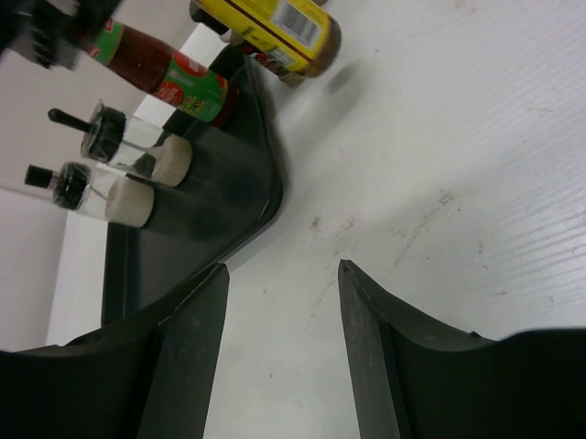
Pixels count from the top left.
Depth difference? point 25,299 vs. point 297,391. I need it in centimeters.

~54.1 cm

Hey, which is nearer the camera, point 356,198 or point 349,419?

Point 349,419

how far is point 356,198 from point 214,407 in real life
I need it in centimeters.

~20.9 cm

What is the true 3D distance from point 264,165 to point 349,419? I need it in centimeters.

~21.6 cm

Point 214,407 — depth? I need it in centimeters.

~29.8 cm

